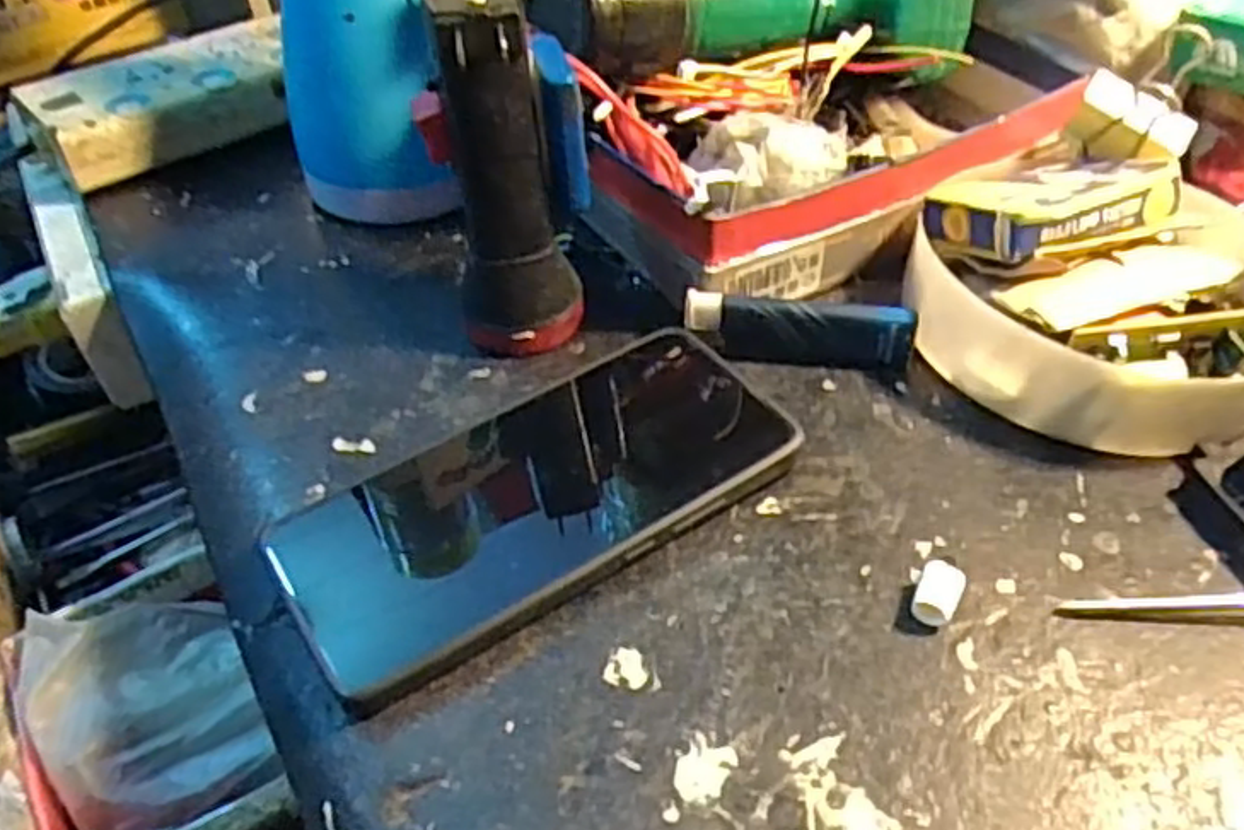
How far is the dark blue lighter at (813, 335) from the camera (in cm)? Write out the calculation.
Edges: (683, 322), (912, 341)
True span ≈ 8.2 cm
Apparent span = √((912 - 683)² + (341 - 322)²) = 230 px
Focal length ≈ 1030 px
Distance = focal length · true span / apparent span = 1030 · 8.2 / 230 = 36.7 cm
